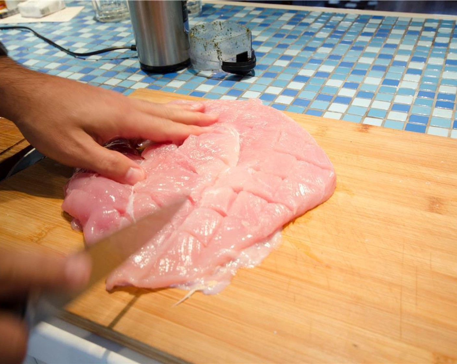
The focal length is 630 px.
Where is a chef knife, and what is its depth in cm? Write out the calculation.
Pixel: (102, 262)
Opposite edges: (25, 321), (184, 199)
Size in the image = √((184 − 25)² + (321 − 199)²) = 200 px
True size ≈ 17.0 cm
Depth = focal length × true size / size in the image = 630 × 17.0 / 200 = 53.5 cm
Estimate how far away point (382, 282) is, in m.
0.591
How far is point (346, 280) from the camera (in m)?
0.594
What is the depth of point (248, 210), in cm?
63.4
